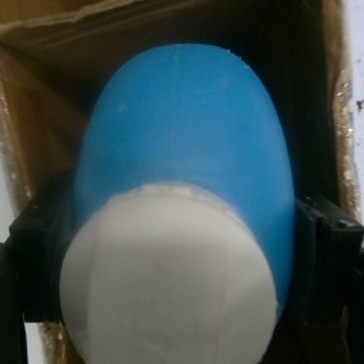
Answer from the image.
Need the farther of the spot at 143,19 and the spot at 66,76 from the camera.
spot at 66,76

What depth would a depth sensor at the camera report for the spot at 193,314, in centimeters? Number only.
6

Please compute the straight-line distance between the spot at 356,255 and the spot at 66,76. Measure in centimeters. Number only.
12

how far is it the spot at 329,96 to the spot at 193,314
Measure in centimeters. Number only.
7

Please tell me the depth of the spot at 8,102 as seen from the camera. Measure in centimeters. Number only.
10

